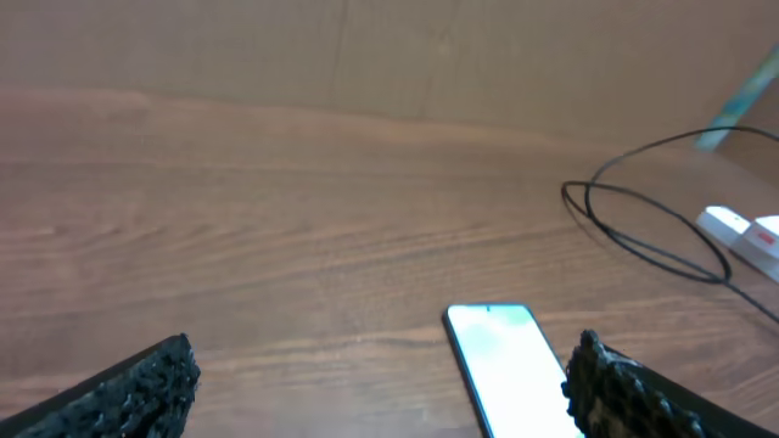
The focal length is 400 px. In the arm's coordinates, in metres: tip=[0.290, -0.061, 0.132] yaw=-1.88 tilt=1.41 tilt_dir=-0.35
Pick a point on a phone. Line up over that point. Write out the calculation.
Phone: pixel (511, 372)
Going straight down, the gripper lands: below the image
Offset right in the image ≈ 0.120 m
Offset up in the image ≈ 0.099 m
Image right, in the arm's axes = (cos(yaw), sin(yaw)) = (cos(-1.88), sin(-1.88)) = (-0.304, -0.953)
Image up, in the arm's axes = (-sin(yaw), cos(yaw)) = (0.953, -0.304)
Move = offset right × image right + offset up × image up = 0.120 × (-0.304, -0.953) + 0.099 × (0.953, -0.304) = (0.058, -0.144) m
Target = tip + move = (0.290, -0.061) + (0.058, -0.144) = (0.348, -0.205) m
Distance to move = √(0.058² + (-0.144)²) = 0.155 m
Already lined up (within 0.02 m)? 0.155 ≥ 0.02, so no
